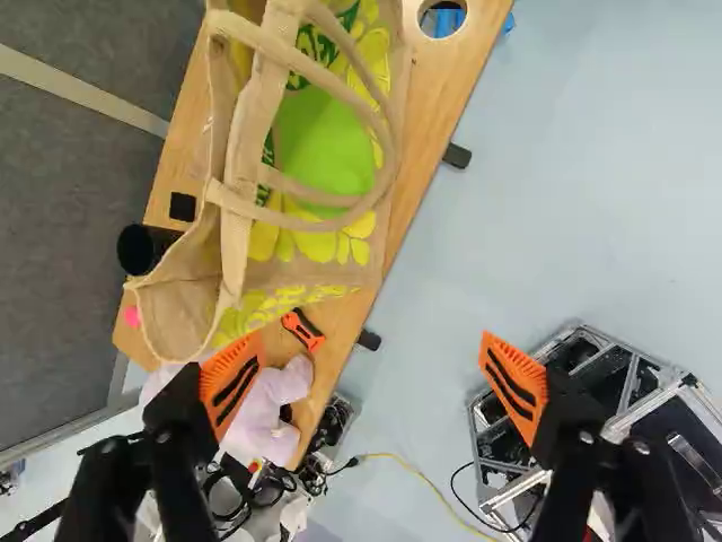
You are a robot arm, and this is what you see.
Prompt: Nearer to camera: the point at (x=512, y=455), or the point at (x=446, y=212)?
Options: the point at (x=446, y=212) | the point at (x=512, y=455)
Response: the point at (x=512, y=455)

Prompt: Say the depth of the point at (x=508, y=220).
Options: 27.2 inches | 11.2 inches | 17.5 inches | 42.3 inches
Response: 42.3 inches

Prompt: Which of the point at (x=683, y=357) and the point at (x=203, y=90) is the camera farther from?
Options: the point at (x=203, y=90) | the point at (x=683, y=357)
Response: the point at (x=683, y=357)

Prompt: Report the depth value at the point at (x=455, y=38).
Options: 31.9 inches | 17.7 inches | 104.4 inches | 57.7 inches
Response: 17.7 inches

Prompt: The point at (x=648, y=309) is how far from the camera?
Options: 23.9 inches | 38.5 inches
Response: 38.5 inches

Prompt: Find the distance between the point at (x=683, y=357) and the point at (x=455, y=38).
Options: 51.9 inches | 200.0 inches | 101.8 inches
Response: 51.9 inches

